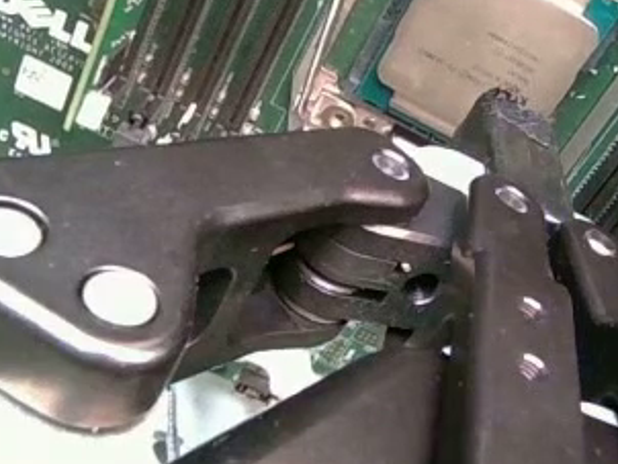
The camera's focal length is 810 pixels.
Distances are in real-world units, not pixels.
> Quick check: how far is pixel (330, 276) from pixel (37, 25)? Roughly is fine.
14 cm
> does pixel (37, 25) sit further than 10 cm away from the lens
yep
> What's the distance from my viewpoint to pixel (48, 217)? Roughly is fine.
8 cm
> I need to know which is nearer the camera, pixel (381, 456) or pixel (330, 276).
pixel (381, 456)
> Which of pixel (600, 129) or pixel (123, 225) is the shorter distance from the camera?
pixel (123, 225)
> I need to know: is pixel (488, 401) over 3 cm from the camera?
yep
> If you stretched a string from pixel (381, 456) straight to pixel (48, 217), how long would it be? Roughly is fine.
4 cm
